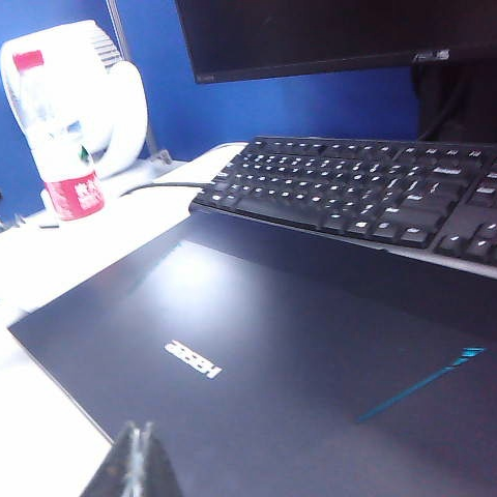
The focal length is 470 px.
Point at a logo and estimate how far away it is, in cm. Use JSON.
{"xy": [178, 349], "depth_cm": 32.7}
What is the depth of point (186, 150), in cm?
94.8
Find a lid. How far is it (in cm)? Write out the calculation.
Position in the image: (26, 61)
Edges: (15, 63), (42, 56)
Size in pixels = √((42 - 15)² + (63 - 56)²) = 28 px
Physical size ≈ 2.9 cm
Distance = focal length × physical size / size in pixels = 470 × 2.9 / 28 = 48.7 cm
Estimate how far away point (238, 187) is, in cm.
55.0
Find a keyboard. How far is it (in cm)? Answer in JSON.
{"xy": [427, 201], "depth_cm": 40.2}
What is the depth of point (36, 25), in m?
0.839
